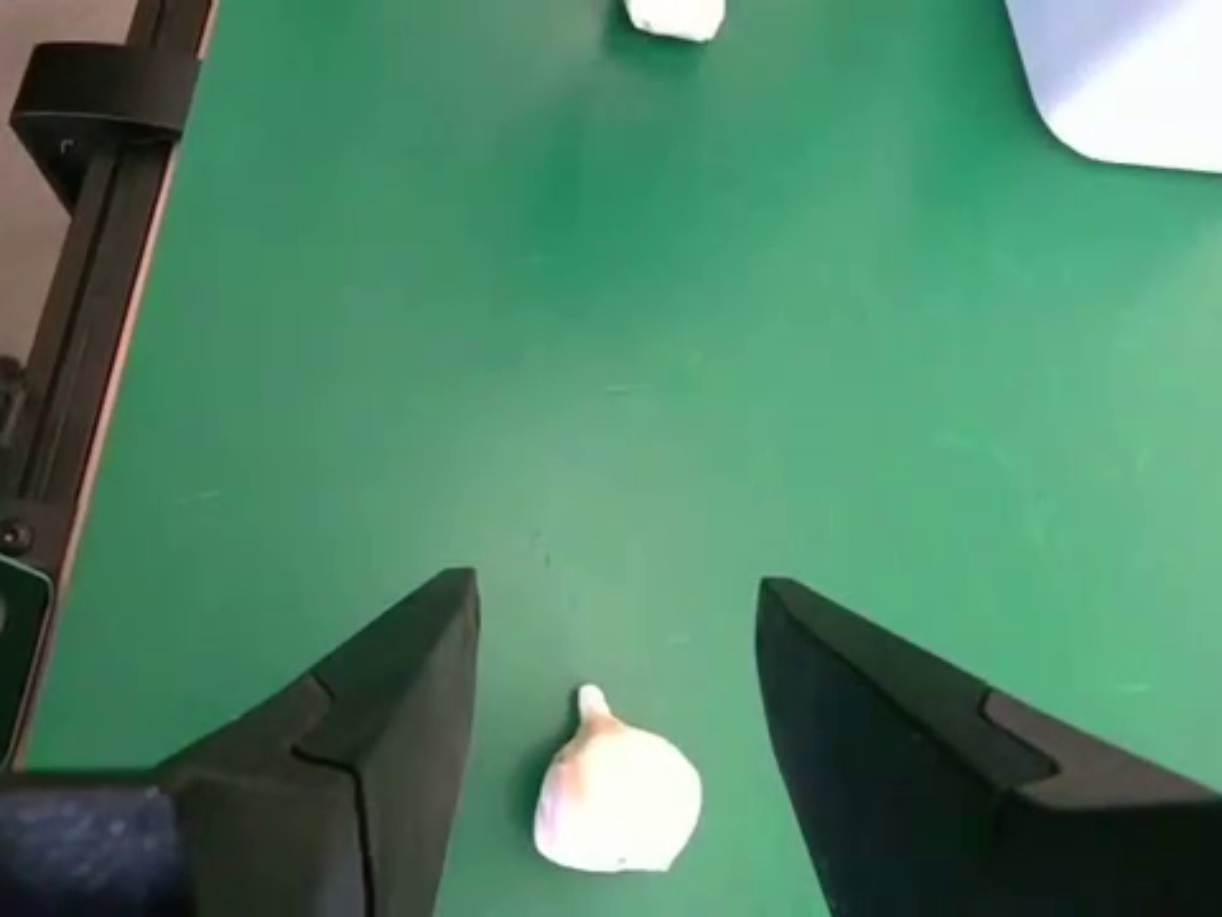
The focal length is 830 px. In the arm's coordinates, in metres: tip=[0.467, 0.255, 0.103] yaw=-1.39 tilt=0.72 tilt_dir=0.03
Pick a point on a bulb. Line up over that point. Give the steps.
Bulb: at (617, 796)
Spot straight below the gripper: (535, 675)
Error right in the picture ≈ 0.014 m
Error up in the picture ≈ -0.026 m
Picture right, in the arm's axes = (cos(yaw), sin(yaw)) = (cos(-1.39), sin(-1.39)) = (0.180, -0.984)
Picture up, in the arm's axes = (-sin(yaw), cos(yaw)) = (0.984, 0.180)
Move = error right · picture right + error up · picture up = 0.014 · (0.180, -0.984) + (-0.026) · (0.984, 0.180) = (-0.023, -0.018) m
Goal = tip + move = (0.467, 0.255) + (-0.023, -0.018) = (0.444, 0.237) m
Distance to move = √((-0.023)² + (-0.018)²) = 0.029 m
Lined up to begin with (within 0.02 m)? 0.029 ≥ 0.02, so no
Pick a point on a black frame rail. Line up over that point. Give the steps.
Black frame rail: at (87, 230)
Spot straight below the gripper: (535, 675)
Error right in the picture ≈ -0.123 m
Error up in the picture ≈ 0.114 m
Picture right, in the arm's axes = (cos(yaw), sin(yaw)) = (cos(-1.39), sin(-1.39)) = (0.180, -0.984)
Picture up, in the arm's axes = (-sin(yaw), cos(yaw)) = (0.984, 0.180)
Move = error right · picture right + error up · picture up = -0.123 · (0.180, -0.984) + 0.114 · (0.984, 0.180) = (0.090, 0.142) m
Goal = tip + move = (0.467, 0.255) + (0.090, 0.142) = (0.557, 0.397) m
Distance to move = √(0.090² + 0.142²) = 0.168 m
Lined up to begin with (within 0.02 m)? 0.168 ≥ 0.02, so no
